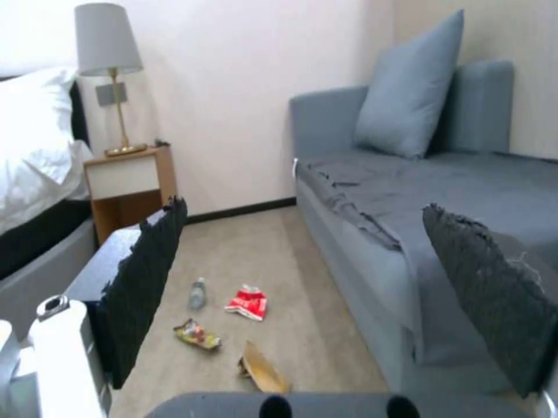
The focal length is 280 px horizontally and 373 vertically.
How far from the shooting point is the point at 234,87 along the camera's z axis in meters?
1.882

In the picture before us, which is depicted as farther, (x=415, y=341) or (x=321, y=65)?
(x=321, y=65)

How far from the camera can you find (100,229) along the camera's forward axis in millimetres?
1609

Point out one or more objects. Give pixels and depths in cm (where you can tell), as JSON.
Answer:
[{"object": "clear bottle", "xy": [198, 292]}, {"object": "yellow-red wrapper", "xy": [198, 335], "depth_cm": 96.2}, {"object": "red-white packet", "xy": [247, 301], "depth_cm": 106.7}, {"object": "brown paper wrapper", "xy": [261, 368], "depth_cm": 76.7}]

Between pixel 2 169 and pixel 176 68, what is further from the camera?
pixel 176 68

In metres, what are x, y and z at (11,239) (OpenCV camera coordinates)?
(-1.024, 0.086, 1.075)

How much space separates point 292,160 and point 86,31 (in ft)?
4.243

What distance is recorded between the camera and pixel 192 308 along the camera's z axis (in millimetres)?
1120

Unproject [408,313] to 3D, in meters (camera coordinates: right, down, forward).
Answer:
(0.252, 0.153, 0.554)

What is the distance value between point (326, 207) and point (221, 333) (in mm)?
492

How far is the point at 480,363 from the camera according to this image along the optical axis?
591 millimetres

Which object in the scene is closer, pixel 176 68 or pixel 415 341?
pixel 415 341

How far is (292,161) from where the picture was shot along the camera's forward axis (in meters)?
2.017

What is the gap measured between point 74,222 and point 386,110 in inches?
65.33

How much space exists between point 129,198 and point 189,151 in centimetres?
44.9

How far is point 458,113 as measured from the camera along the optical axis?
1244mm

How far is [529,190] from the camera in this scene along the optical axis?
755 millimetres

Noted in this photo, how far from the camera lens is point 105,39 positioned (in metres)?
1.459
